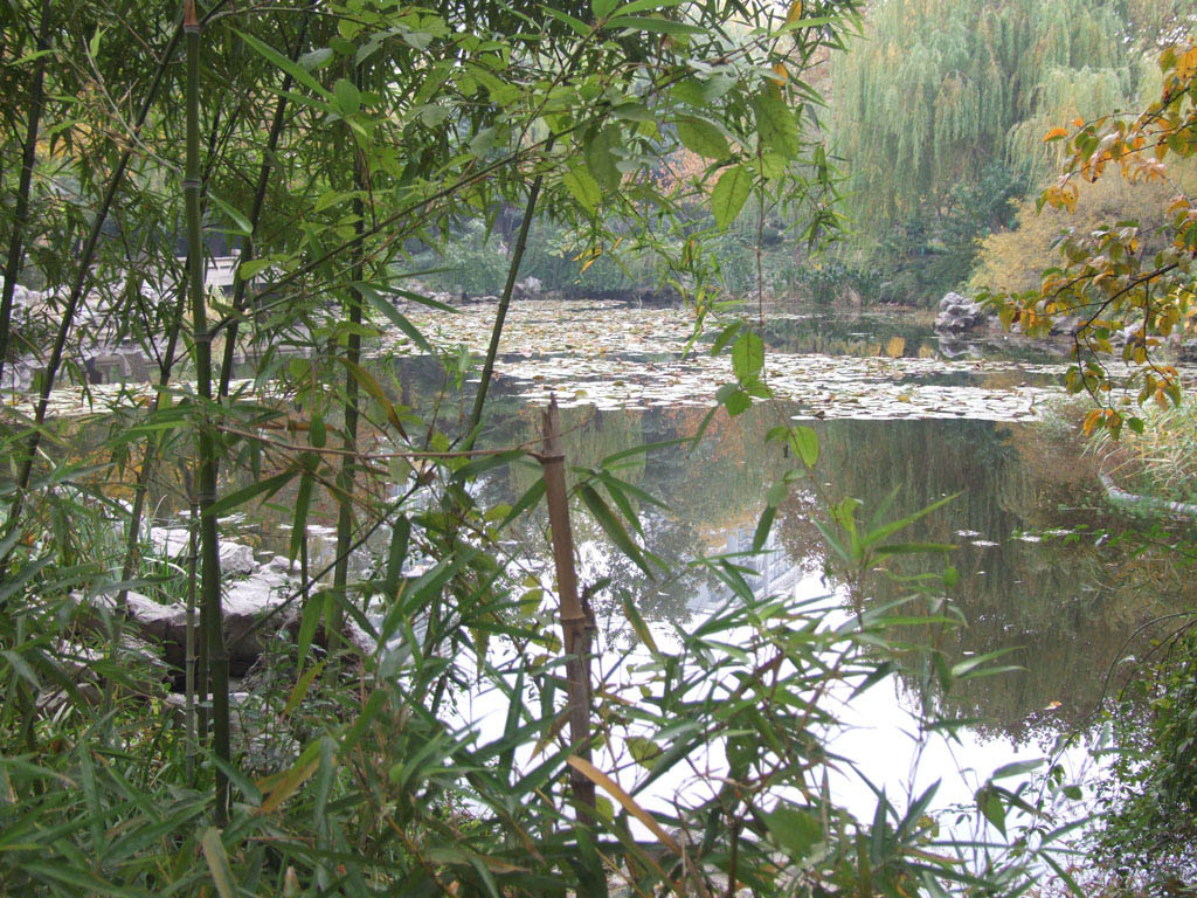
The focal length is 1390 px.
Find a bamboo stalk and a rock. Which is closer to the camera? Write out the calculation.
Bamboo stalk: at (351, 396), depth ~ 185.5 cm
Rock: at (182, 545), depth ~ 469.0 cm
Comparison: 185.5 < 469.0
Answer: bamboo stalk
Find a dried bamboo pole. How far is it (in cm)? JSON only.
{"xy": [568, 608], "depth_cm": 133.1}
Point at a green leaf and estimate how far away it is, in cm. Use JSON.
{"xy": [285, 64], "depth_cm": 140.6}
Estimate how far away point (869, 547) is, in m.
1.347
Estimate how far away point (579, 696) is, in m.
1.322
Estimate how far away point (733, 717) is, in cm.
129.6
